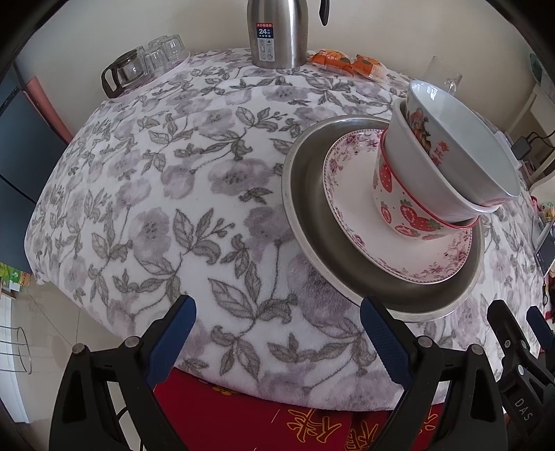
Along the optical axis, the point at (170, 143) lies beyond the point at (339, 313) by 8 cm.
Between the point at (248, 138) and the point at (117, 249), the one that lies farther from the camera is the point at (248, 138).
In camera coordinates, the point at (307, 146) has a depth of 19 cm.
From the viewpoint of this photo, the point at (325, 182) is 17 cm away.
